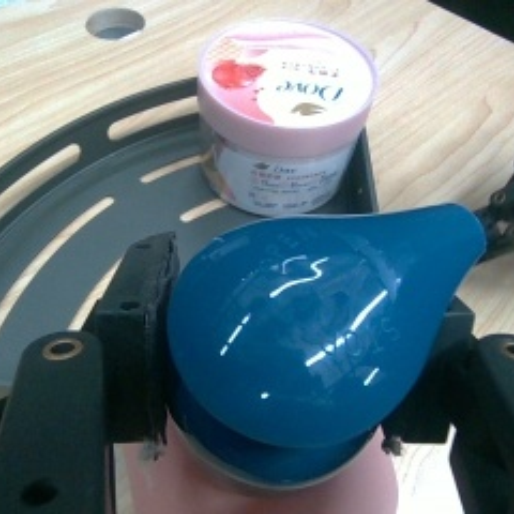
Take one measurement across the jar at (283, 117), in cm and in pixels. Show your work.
Real span ≈ 8.3 cm
Edges: (202, 117), (365, 117)
Apparent span = 365 - 202 = 163 px
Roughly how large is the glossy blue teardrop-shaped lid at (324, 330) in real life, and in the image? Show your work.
Real span ≈ 4.5 cm
Edges: (171, 342), (440, 321)
Apparent span = √((440 - 171)² + (342 - 321)²) = 270 px
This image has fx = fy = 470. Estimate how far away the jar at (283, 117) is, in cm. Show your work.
Depth = focal length · real span / apparent span = 470 · 8.3 / 163 = 23.9 cm
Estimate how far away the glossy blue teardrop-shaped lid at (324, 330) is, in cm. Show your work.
Depth = focal length · real span / apparent span = 470 · 4.5 / 270 = 7.8 cm
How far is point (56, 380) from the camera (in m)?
0.065
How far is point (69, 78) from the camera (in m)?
0.350
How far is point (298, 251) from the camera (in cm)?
7.8
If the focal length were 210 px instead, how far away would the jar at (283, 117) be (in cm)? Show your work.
Depth = focal length · real span / apparent span = 210 · 8.3 / 163 = 10.7 cm
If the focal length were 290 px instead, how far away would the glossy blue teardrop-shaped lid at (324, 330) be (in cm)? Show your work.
Depth = focal length · real span / apparent span = 290 · 4.5 / 270 = 4.8 cm
